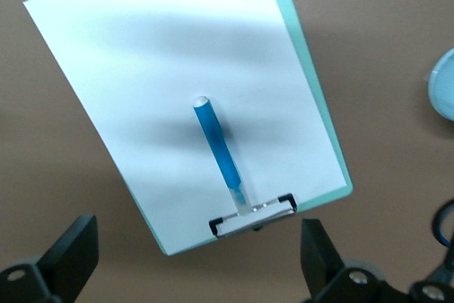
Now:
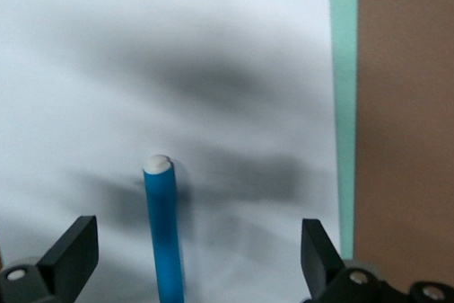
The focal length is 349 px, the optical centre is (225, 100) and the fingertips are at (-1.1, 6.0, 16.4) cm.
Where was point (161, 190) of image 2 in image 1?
[207, 115]
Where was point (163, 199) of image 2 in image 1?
[210, 119]
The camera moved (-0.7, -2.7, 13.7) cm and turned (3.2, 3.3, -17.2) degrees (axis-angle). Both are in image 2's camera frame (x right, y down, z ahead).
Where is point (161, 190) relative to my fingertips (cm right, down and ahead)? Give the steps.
In image 1: (207, 115)
Lens distortion: small
Corrected for the turn = (207, 115) rotated by (-3.2, -3.3, 17.2) degrees = (180, 125)
Disparity in y = 125 − 190 = -65 px
Pixels from centre = 125 − 100 = 25 px
Depth = (focal length × move down − pixels from centre × move ahead) / disparity = (349 × (-2.7) − 25 × 13.7) / (-65) = (-942.3 − 342.5) / (-65) = -1284.8 / (-65) = 19.8 cm
Right of the camera = (x − centre x) × depth / focal length = (161 − 225) × 19.8 / 349 = -3.6 cm
Down from the camera = (y − centre y) × depth / focal length = (190 − 100) × 19.8 / 349 = 5.1 cm
From the fingertips = (right, down, depth) − fingertips = (-3.6, 5.1, 19.8) − (-1.1, 6.0, 16.4) = (-2.5, -0.9, 3.4) cm
Between the fingers? no
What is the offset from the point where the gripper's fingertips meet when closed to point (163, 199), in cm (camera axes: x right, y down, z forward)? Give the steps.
In image 1: (210, 119)
Lens distortion: small
Corrected for the turn = (210, 119) rotated by (-3.2, -3.3, 17.2) degrees = (182, 130)
Disparity in y = 130 − 199 = -69 px
Pixels from centre = 130 − 100 = 30 px
Depth = (focal length × move down − pixels from centre × move ahead) / disparity = (349 × (-2.7) − 30 × 13.7) / (-69) = (-942.3 − 411) / (-69) = -1353.3 / (-69) = 19.6 cm
Right of the camera = (x − centre x) × depth / focal length = (163 − 225) × 19.6 / 349 = -3.5 cm
Down from the camera = (y − centre y) × depth / focal length = (199 − 100) × 19.6 / 349 = 5.6 cm
From the fingertips = (right, down, depth) − fingertips = (-3.5, 5.6, 19.6) − (-1.1, 6.0, 16.4) = (-2.4, -0.4, 3.2) cm
Between the fingers? no
